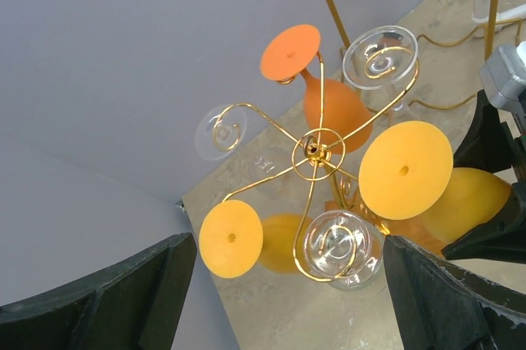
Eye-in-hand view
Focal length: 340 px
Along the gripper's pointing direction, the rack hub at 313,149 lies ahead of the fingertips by 16.9 cm.
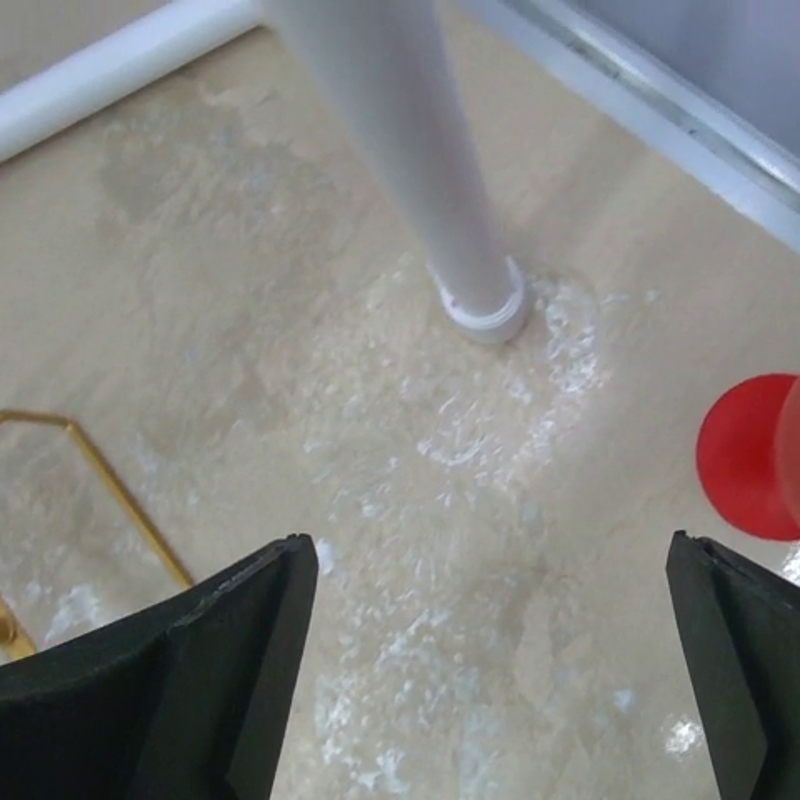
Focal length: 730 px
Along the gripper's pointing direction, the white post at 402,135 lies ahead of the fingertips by 6.1 cm.
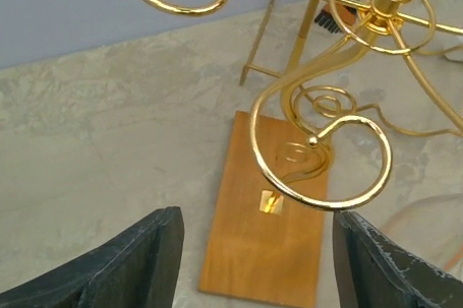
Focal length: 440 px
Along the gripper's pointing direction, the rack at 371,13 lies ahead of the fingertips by 11.9 cm.
